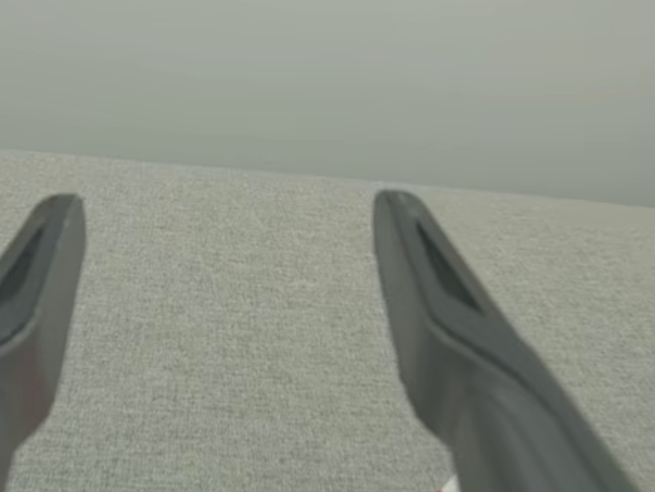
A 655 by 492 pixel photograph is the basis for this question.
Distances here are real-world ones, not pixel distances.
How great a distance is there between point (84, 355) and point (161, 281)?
2.18 inches

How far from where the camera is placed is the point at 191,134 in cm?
62.5

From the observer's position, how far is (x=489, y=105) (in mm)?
629

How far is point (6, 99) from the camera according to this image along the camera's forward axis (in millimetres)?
592

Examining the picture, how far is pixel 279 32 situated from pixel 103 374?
1.272 ft

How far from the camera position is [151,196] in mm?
373

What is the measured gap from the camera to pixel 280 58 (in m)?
0.59

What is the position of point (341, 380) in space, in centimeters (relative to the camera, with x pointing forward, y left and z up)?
(28.6, -0.4, -5.0)

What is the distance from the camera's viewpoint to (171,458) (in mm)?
239

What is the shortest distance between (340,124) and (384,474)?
1.360ft

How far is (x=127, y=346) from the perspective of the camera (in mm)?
275

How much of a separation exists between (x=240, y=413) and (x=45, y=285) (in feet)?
0.60

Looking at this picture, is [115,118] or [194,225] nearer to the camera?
[194,225]

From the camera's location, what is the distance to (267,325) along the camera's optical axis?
302 mm

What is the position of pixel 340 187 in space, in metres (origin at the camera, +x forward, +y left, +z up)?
(0.421, -0.007, 0.034)

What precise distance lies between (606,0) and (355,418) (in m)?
0.45

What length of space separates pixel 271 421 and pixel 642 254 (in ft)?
0.82

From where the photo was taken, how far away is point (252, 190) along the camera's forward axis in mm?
400

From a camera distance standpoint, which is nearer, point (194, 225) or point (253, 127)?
point (194, 225)

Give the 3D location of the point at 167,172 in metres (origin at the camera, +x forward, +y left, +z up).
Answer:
(0.399, 0.090, 0.041)
